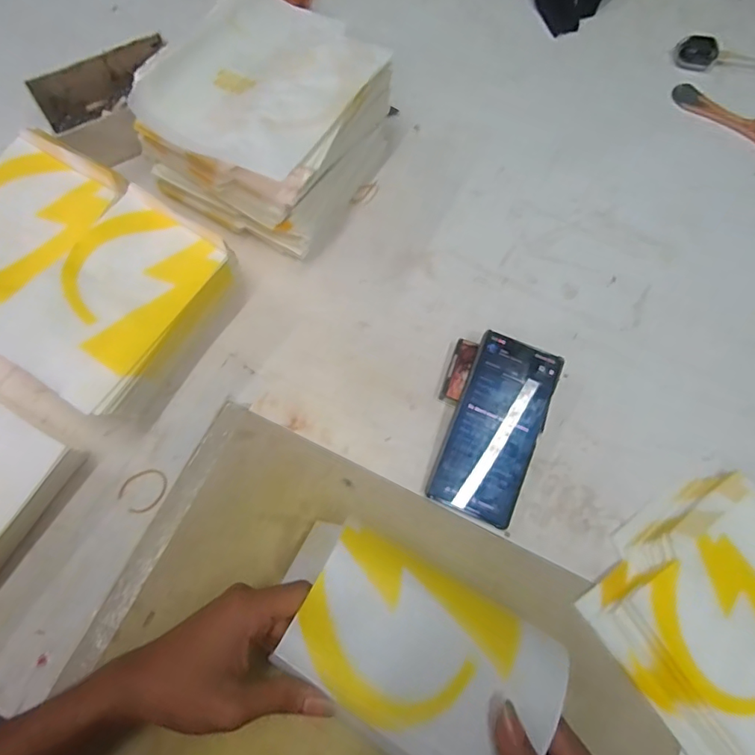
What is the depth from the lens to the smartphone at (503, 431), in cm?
44.5
